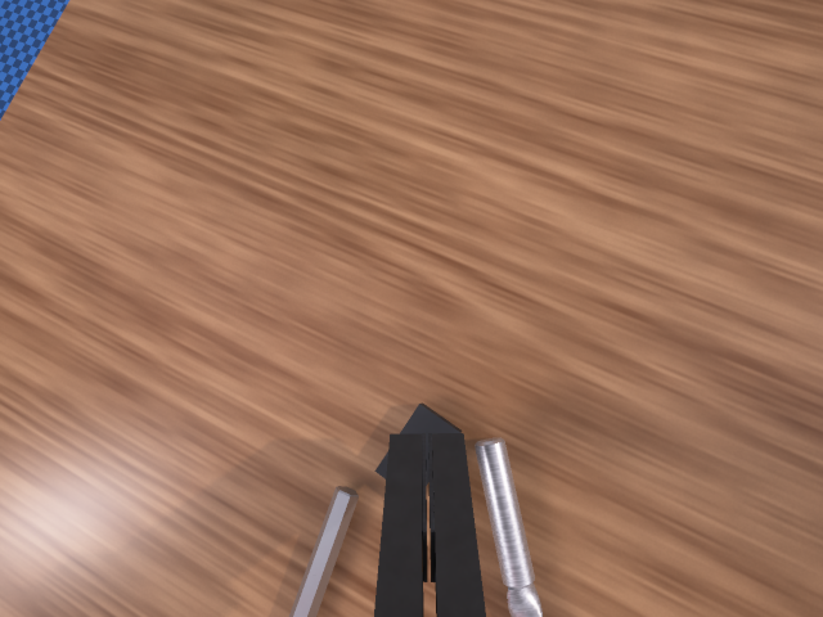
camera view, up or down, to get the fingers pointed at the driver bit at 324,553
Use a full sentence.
For the jaws to point directly at the driver bit at 324,553, the camera frame direction is down.

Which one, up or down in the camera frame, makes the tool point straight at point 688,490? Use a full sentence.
To point straight at point 688,490, the robot's hand shifts in its camera picture down.

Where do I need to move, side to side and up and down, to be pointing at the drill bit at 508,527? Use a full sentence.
For the TCP to aim directly at the drill bit at 508,527, the required in-plane correction is 2.9 centimeters right and 3.1 centimeters down.

